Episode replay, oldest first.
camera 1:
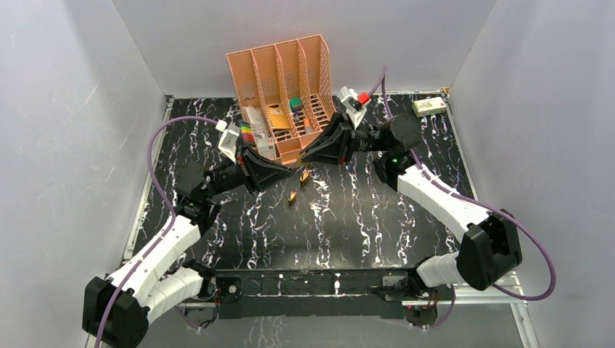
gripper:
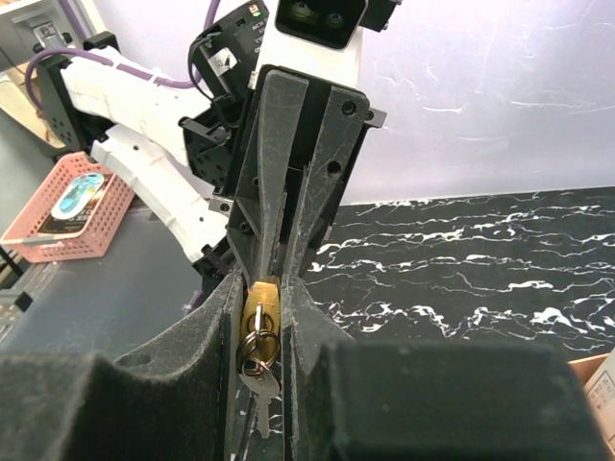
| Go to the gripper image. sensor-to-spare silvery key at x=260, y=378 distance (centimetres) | 12.7 |
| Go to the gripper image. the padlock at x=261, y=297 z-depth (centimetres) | 13.2 |
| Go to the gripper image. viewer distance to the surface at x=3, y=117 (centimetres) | 218.1 |
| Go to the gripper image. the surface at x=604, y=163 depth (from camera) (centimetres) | 71.2 |
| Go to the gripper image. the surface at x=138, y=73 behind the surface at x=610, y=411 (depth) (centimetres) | 5.4 |
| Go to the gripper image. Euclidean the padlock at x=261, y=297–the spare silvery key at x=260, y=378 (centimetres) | 2.5 |
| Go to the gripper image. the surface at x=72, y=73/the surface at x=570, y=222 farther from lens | surface at x=570, y=222 |
